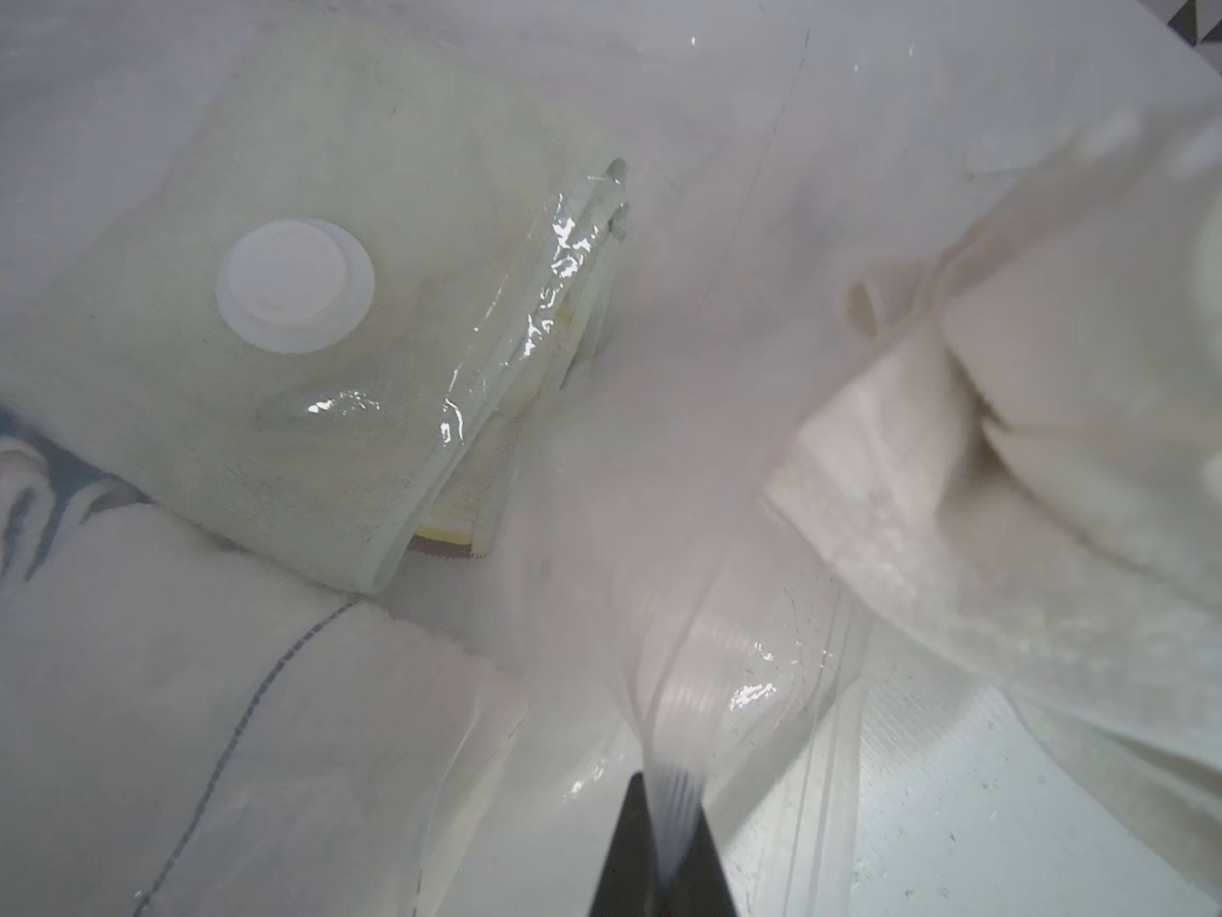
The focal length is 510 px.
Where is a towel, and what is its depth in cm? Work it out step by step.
Position in the image: (302, 453)
Edges: (158, 500), (471, 73)
Apparent size = √((471 - 158)² + (500 - 73)²) = 529 px
True size ≈ 21.7 cm
Depth = focal length × true size / apparent size = 510 × 21.7 / 529 = 20.9 cm
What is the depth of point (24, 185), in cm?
22.3
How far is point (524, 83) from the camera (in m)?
0.259
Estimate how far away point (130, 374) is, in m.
0.196
